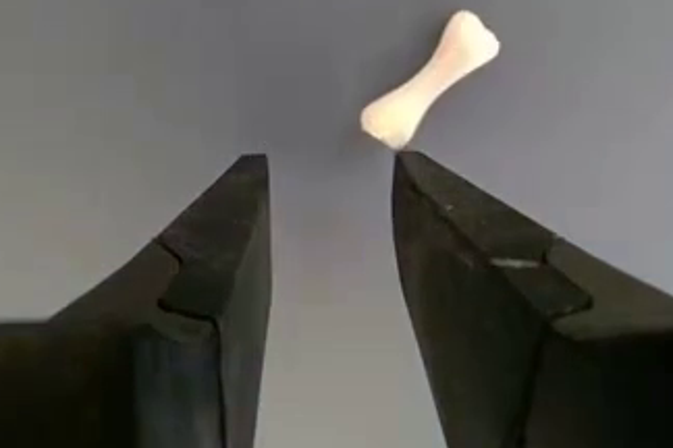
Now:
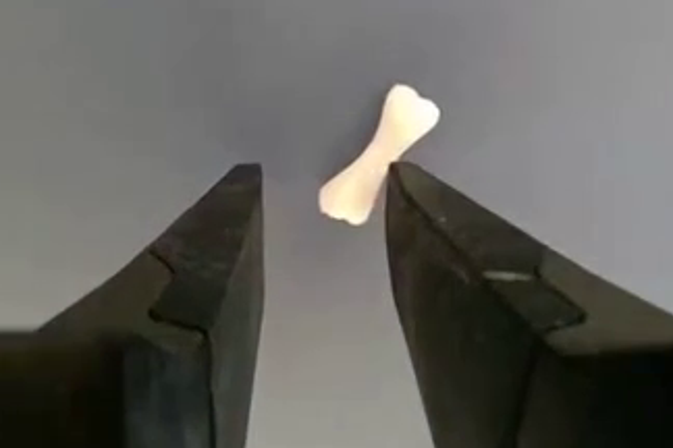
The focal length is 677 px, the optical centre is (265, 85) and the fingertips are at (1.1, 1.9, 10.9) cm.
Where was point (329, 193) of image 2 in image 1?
[371, 114]
